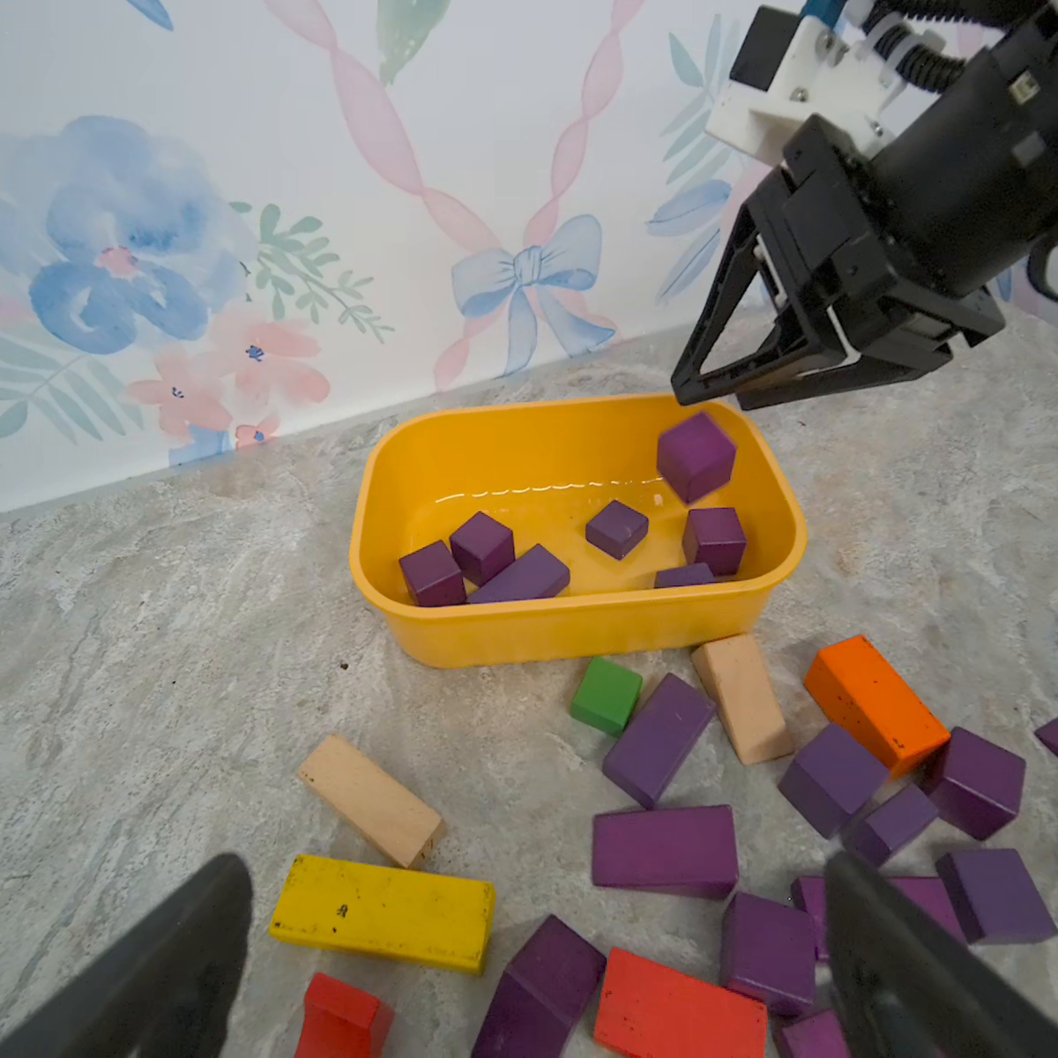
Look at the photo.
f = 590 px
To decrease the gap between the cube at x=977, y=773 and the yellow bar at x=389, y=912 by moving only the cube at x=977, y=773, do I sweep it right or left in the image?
left
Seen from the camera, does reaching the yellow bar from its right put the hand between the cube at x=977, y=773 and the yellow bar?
yes
